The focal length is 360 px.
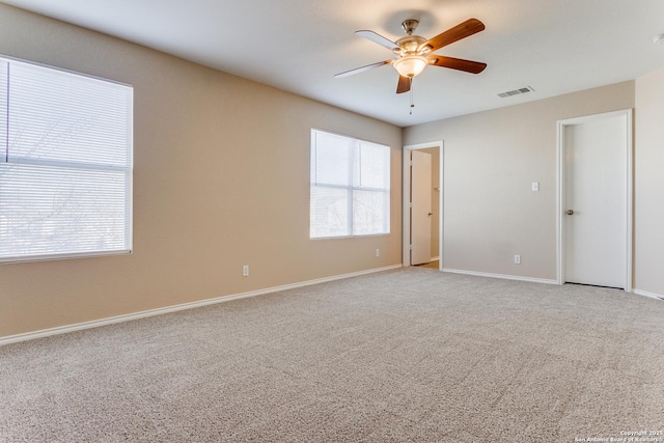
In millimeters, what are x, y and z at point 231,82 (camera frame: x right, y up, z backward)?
(-1125, 1563, -4000)

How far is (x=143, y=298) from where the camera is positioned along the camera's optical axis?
11.0ft

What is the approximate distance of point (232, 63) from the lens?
12.1ft

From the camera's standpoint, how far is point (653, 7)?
2.68 m

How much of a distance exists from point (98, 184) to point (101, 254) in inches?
24.0

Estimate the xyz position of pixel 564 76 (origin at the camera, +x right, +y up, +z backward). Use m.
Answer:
(2.66, 1.66, -4.06)

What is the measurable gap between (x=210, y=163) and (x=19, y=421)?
2.67 m

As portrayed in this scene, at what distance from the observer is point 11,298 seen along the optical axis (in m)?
2.68

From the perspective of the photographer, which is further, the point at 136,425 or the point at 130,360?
the point at 130,360

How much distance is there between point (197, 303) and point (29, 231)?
1554 millimetres

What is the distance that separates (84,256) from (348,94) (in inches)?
136

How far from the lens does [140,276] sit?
3.32m

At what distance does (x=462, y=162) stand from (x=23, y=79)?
17.7 ft

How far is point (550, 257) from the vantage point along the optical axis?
4883 mm

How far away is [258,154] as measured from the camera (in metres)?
4.28

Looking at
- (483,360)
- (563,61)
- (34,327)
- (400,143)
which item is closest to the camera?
(483,360)

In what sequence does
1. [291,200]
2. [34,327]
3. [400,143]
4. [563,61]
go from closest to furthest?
[34,327] → [563,61] → [291,200] → [400,143]

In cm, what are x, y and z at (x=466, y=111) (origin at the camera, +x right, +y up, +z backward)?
(207, 169, -548)

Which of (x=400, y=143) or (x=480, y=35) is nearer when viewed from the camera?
(x=480, y=35)

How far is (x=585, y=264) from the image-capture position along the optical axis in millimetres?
4730

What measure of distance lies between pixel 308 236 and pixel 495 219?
2859 mm

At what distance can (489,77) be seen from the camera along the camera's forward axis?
4078mm

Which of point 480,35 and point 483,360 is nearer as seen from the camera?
point 483,360
